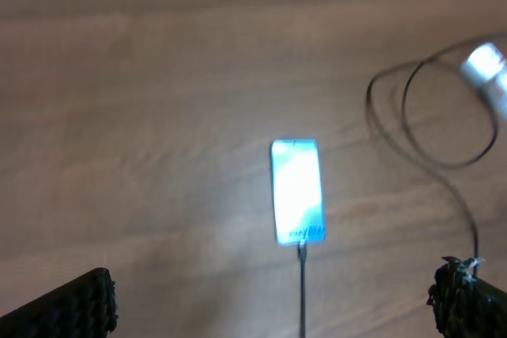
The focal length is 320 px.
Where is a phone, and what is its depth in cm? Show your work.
Pixel: (298, 191)
Opposite edges: (292, 139), (302, 243)
Span in pixels = √((302 − 292)² + (243 − 139)²) = 104 px
True span ≈ 16.2 cm
Depth = focal length × true span / span in pixels = 320 × 16.2 / 104 = 49.8 cm
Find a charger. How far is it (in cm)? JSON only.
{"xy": [302, 291], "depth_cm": 46.0}
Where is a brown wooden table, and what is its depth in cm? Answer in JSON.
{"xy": [130, 116], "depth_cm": 48.4}
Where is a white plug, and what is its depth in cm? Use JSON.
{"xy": [486, 60], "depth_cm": 56.1}
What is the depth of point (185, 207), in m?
0.465
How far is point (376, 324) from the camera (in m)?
0.466
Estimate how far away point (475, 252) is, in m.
0.511
